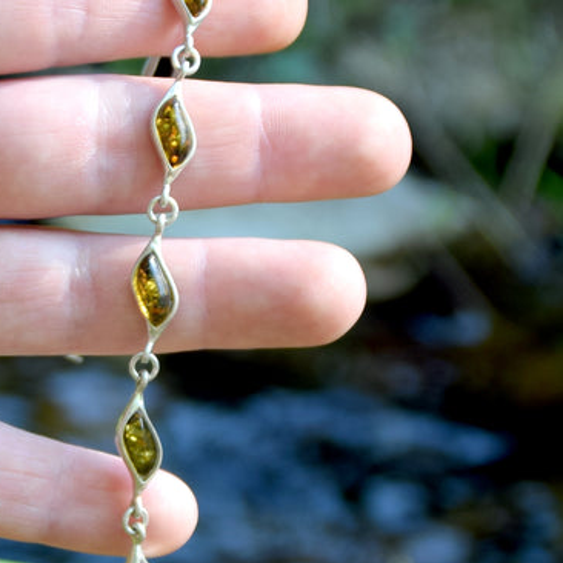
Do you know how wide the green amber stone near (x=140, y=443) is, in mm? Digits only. 5
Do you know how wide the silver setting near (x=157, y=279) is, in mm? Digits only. 7
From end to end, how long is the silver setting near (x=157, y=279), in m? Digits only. 0.03
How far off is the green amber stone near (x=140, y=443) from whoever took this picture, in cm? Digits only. 26
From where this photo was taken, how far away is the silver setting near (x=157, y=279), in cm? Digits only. 25
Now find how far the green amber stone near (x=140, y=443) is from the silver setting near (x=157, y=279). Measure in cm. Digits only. 3
